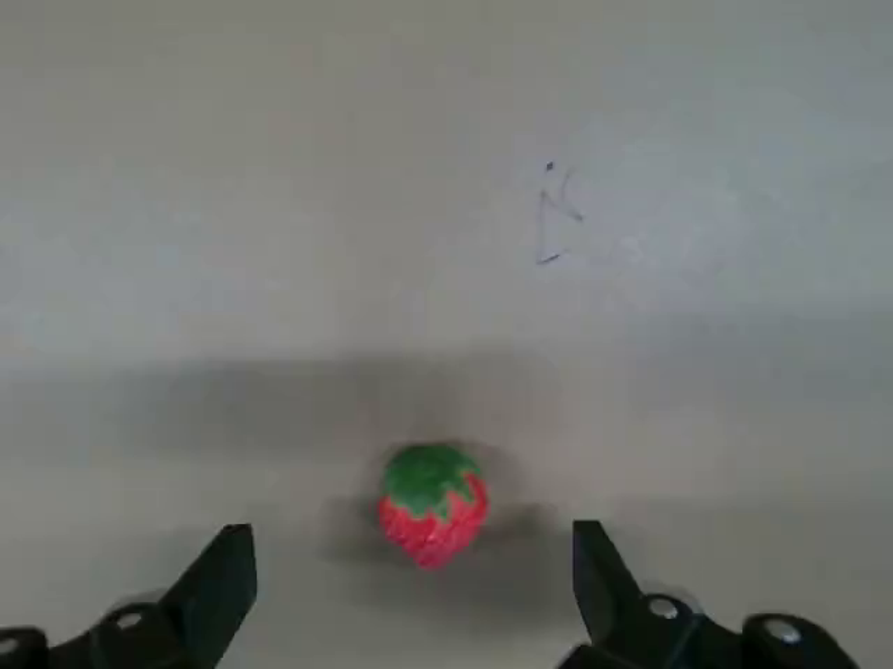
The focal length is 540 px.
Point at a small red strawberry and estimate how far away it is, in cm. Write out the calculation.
Pixel: (433, 508)
Edge pixels: (389, 462), (473, 537)
Size in the image = √((473 - 389)² + (537 - 462)²) = 113 px
Real size ≈ 3.3 cm
Distance = focal length × real size / size in the image = 540 × 3.3 / 113 = 15.8 cm
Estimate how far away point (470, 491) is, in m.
0.155
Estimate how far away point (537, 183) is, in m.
0.167
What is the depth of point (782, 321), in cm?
16.5
